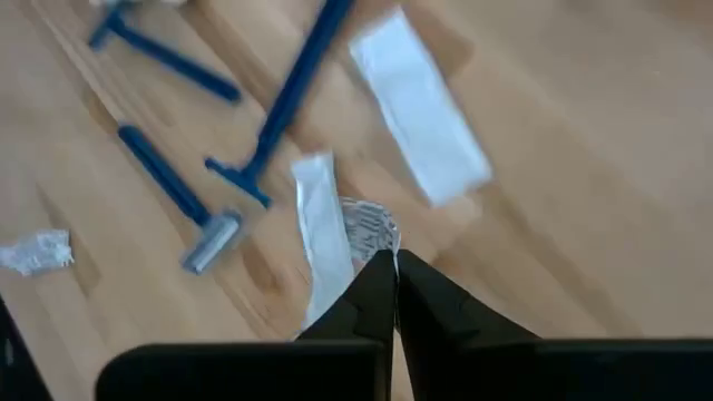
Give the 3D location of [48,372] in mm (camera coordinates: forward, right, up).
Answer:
(297, -263, -144)

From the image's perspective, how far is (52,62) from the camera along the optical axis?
0.885 feet

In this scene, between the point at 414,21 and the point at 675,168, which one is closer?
the point at 675,168

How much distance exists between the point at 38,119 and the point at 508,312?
1.188 ft

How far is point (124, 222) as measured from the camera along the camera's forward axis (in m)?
0.246

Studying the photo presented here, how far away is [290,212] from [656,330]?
16.1cm

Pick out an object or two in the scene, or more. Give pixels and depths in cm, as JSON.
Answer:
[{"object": "flat white packet", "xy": [418, 106], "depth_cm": 15.3}, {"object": "white sachet", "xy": [321, 227], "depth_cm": 17.9}]

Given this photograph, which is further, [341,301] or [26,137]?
[26,137]

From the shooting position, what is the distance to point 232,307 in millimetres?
209

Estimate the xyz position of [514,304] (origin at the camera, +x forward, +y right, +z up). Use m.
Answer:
(0.146, 0.061, -0.043)

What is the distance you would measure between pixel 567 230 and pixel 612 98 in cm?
5.0

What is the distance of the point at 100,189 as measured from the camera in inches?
10.02

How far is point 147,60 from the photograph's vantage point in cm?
22.8

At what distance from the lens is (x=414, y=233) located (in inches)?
6.38

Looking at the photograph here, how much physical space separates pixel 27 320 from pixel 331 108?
33.7 centimetres

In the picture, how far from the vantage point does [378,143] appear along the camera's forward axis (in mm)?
167

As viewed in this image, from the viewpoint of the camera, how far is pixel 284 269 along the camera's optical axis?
19.2cm

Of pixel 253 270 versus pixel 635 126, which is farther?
pixel 253 270
